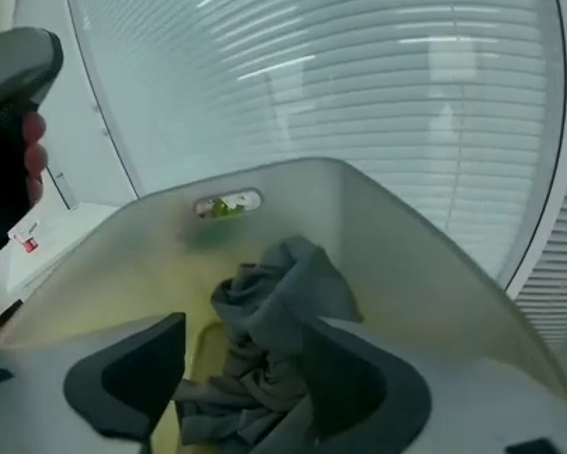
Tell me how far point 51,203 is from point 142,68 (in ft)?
7.86

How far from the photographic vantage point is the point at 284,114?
1.184 feet

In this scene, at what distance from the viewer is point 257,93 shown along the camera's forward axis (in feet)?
1.15

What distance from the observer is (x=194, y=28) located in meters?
0.30

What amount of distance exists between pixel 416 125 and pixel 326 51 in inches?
7.05

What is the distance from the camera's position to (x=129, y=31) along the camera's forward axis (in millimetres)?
322

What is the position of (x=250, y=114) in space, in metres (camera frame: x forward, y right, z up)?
(0.384, -0.059, 0.223)

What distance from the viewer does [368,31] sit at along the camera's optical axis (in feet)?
0.77

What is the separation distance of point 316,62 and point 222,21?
19.8cm

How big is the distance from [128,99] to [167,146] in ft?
0.68

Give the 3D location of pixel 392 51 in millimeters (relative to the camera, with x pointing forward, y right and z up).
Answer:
(241, 169, 243)

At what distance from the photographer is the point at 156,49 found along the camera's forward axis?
34.3cm

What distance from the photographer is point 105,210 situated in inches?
31.98

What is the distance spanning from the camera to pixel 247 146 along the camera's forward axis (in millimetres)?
430

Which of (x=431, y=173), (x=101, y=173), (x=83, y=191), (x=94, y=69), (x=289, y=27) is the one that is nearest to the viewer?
(x=289, y=27)

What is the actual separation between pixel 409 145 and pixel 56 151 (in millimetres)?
1784

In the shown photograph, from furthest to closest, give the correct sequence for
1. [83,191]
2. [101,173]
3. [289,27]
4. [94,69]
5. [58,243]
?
[83,191] > [101,173] > [58,243] > [94,69] > [289,27]

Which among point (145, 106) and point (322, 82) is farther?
point (145, 106)

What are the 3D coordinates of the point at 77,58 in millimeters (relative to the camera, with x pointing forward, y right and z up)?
(375, -670, 577)

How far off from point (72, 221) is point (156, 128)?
2.751 feet

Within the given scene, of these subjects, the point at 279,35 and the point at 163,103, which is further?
the point at 163,103

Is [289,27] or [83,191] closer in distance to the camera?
[289,27]

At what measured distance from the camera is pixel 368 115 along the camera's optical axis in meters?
0.31
